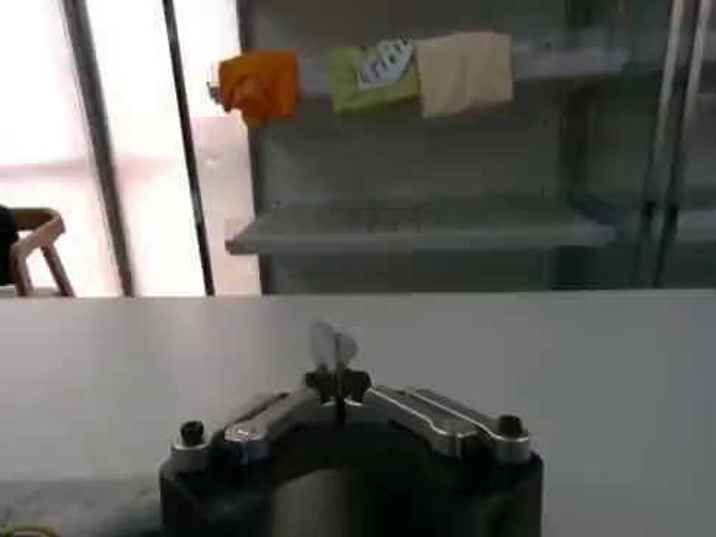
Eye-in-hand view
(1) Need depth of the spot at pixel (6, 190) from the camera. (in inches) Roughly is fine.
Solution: Around 76 inches
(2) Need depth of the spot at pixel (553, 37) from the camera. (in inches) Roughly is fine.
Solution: Around 53 inches
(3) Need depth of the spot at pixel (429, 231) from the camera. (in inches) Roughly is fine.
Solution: Around 46 inches
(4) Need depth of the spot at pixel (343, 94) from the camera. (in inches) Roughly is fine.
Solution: Around 42 inches
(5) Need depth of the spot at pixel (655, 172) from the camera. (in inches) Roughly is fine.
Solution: Around 38 inches
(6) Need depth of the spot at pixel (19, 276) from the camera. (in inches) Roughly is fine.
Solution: Around 54 inches
